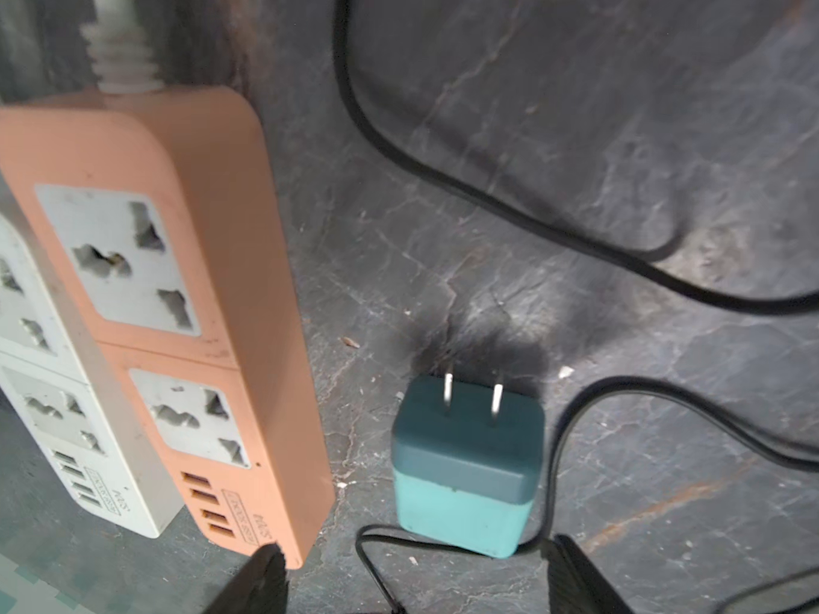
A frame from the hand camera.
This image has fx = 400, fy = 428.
Operator: Determine how far the end effector tips are from the adapter at (468, 460).
Options: 2.9 cm | 6.4 cm
Robot: 2.9 cm
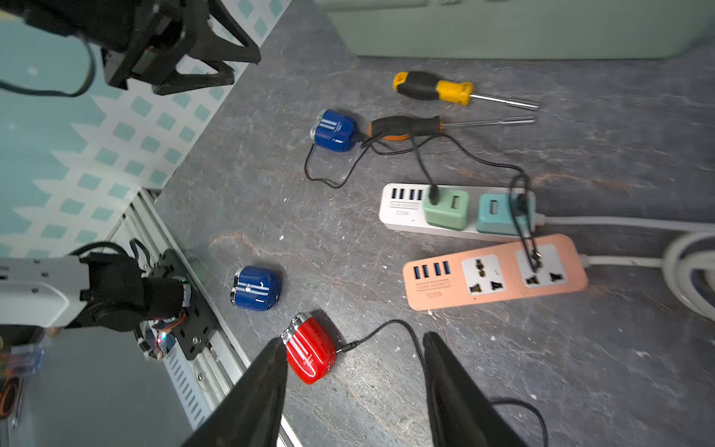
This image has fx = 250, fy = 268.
Operator: Determine how far the end effector tips are from the green adapter at (445, 208).
Options: 7.9 cm | 1.7 cm | 17.3 cm | 3.6 cm
Robot: 17.3 cm
